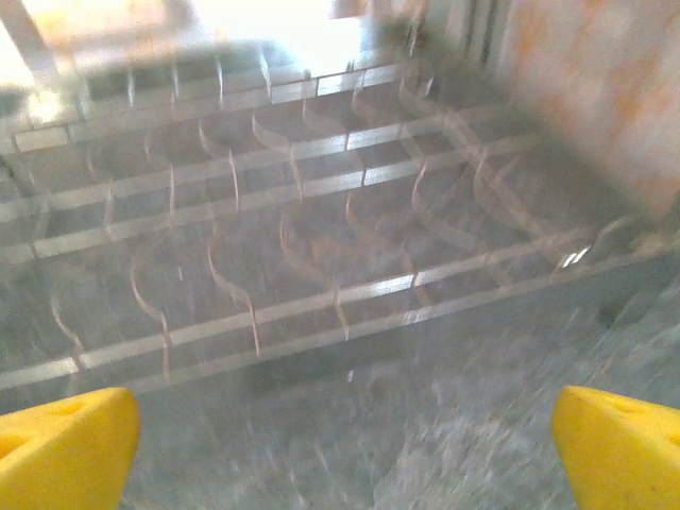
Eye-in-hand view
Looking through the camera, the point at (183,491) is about 18 cm away.
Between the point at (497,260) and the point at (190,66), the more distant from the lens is the point at (190,66).
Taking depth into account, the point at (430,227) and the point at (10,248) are 28 cm apart.
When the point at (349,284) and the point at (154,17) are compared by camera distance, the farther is the point at (154,17).
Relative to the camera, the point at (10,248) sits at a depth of 28 cm.
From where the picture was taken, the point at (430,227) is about 26 cm away.
